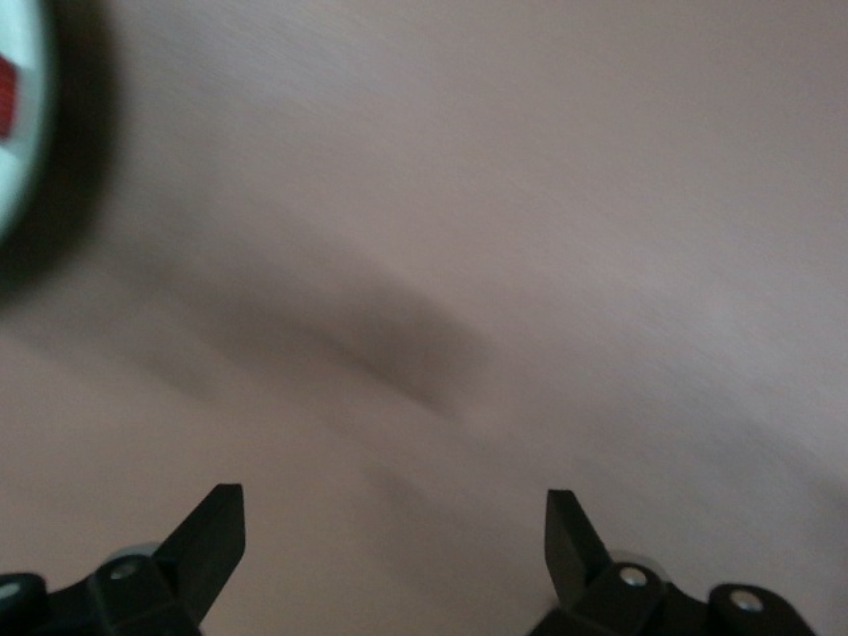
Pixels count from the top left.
### What side-to-side motion aligns the claw with the pale mint-green plate at (28, 145)? Use a full sentence.
In the left-right direction, the pale mint-green plate at (28, 145) is displaced from the claw by 12.3 cm left.

### how much further forward from fingertips to the pale mint-green plate at (28, 145)
Use a full sentence.
Along where the gripper points, the separation between its tips and the pale mint-green plate at (28, 145) is 1.7 cm.

### Does the hand have to go higher or lower in its camera image to point at the pale mint-green plate at (28, 145)? Use a full sentence.
To face the pale mint-green plate at (28, 145) head-on, the arm should shift in its camera frame up.

